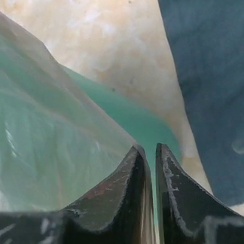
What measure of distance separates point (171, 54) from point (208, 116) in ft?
0.275

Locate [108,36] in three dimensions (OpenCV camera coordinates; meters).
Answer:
(-0.016, -0.105, 0.399)

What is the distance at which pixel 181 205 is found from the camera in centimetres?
8.1

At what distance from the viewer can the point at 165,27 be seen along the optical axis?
36.0cm

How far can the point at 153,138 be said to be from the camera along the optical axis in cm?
30.6

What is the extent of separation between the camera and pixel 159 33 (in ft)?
1.203

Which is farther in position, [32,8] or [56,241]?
[32,8]

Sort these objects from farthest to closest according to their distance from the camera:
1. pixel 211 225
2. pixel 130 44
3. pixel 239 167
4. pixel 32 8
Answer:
1. pixel 32 8
2. pixel 130 44
3. pixel 239 167
4. pixel 211 225

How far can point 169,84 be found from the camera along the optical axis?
1.159 feet

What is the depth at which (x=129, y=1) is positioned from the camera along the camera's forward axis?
1.282 feet

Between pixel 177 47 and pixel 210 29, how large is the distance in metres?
0.041

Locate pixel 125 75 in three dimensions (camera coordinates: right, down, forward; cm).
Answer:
(0.5, -5.5, 38.1)

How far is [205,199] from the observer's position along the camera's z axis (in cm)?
8.4

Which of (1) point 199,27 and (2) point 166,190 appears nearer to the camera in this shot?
(2) point 166,190

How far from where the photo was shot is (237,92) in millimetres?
314

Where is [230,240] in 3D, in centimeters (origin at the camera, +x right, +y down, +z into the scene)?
(1.1, 1.2, 3.1)

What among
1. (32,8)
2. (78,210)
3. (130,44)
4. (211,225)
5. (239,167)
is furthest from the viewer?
(32,8)

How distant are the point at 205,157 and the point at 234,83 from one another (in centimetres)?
8.0

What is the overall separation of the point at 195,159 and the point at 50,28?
26.3 centimetres

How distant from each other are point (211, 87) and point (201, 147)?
6.3 cm

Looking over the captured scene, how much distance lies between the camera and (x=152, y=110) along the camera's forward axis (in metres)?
0.359

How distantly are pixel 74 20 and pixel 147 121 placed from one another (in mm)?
190

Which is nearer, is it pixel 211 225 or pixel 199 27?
pixel 211 225
